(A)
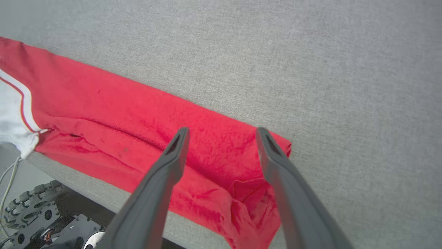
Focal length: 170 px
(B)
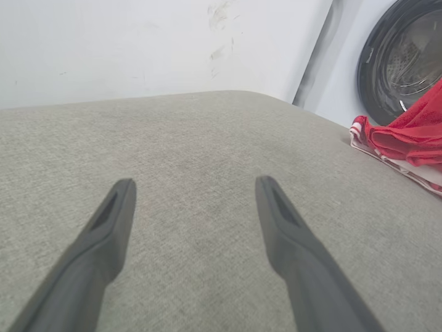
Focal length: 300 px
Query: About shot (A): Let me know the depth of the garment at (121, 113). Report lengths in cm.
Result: 20.4
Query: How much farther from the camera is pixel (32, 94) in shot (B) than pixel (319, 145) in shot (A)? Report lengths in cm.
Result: 29.7
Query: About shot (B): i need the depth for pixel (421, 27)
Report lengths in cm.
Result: 78.9
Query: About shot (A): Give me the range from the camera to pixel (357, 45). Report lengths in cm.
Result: 19.1
